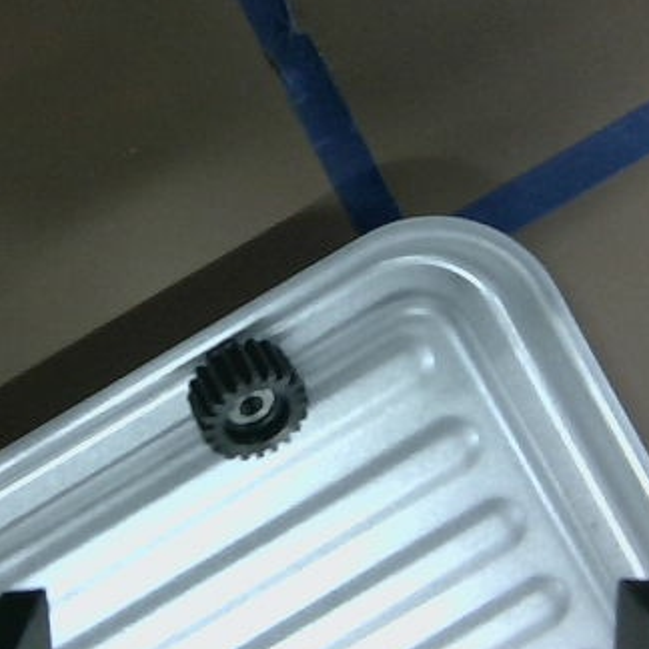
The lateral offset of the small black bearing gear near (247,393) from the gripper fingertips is 1.4 centimeters left.
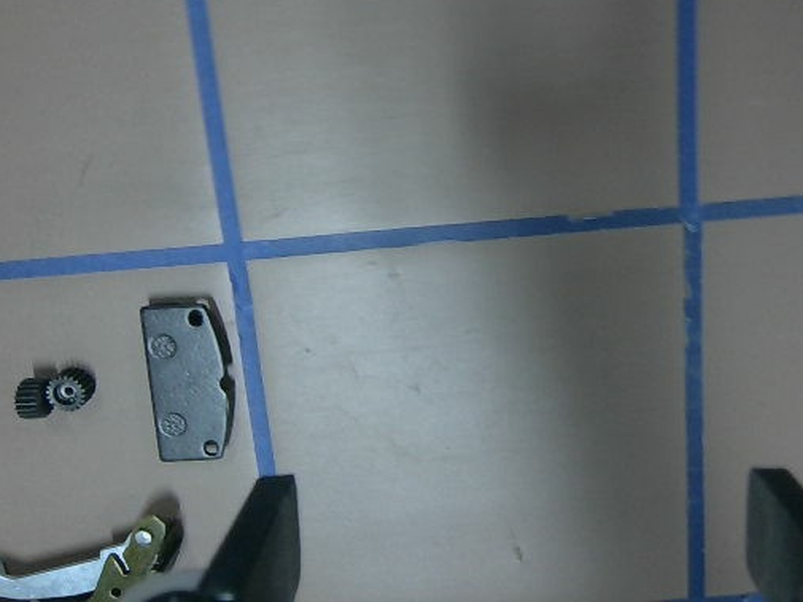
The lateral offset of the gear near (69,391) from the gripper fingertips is 22.7 centimeters left.
